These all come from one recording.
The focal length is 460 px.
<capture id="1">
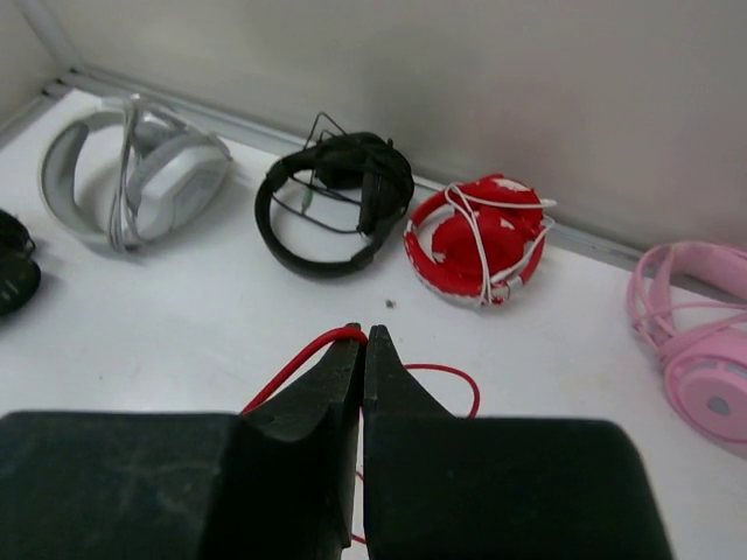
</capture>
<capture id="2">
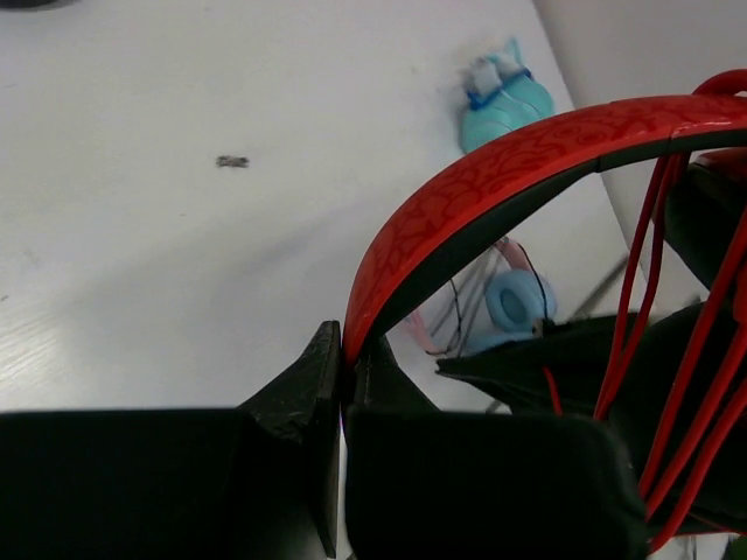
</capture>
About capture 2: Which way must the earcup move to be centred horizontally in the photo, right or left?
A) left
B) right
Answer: A
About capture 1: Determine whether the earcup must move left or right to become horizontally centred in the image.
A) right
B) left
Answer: B
